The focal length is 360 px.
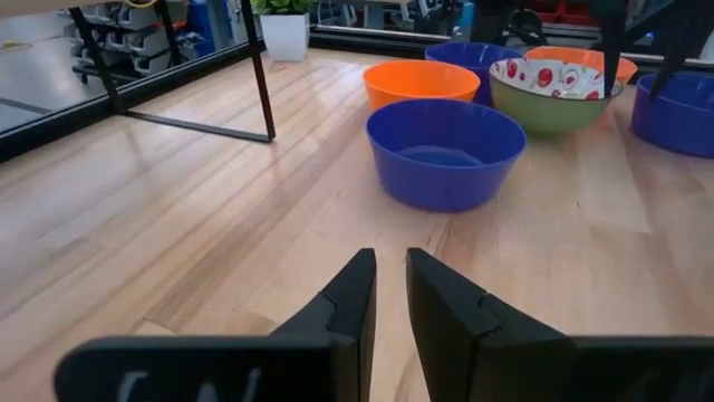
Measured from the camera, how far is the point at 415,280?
0.09m

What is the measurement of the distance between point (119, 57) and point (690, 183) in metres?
3.46

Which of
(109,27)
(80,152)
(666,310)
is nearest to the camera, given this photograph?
(666,310)

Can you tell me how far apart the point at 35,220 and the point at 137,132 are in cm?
14.3

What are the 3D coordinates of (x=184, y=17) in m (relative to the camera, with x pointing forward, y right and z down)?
(2.780, -1.359, -1.461)

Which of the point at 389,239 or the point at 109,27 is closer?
the point at 389,239

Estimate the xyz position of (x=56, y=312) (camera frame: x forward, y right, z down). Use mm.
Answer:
(198, -168, 59)

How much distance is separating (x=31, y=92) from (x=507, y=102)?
3.70 meters

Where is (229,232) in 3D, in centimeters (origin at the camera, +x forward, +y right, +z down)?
(25.1, -9.1, 1.9)

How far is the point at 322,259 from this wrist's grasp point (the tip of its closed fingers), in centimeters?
12.7

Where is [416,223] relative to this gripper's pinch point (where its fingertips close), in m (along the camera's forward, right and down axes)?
(0.149, 0.030, -0.006)

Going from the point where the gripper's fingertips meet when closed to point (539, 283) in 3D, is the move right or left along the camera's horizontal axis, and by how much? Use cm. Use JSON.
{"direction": "right", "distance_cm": 9.8}

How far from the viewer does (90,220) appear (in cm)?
26.1

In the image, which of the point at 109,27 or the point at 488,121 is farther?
the point at 109,27

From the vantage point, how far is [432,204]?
26.4 cm

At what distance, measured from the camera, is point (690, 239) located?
247mm

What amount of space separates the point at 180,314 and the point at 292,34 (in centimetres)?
47.6

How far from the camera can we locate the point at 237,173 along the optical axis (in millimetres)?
311

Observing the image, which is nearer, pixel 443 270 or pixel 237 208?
pixel 443 270

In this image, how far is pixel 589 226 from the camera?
10.17 inches

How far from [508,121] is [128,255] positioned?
28.9 centimetres

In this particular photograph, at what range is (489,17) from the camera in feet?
1.70

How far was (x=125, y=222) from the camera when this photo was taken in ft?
0.85

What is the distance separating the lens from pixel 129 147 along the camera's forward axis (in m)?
0.35

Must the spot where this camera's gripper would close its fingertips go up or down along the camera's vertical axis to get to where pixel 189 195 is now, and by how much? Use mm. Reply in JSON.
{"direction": "up", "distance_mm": 27}

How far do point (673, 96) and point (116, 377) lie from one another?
0.52m

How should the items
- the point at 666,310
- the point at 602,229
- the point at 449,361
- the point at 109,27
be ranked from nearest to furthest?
the point at 449,361 → the point at 666,310 → the point at 602,229 → the point at 109,27
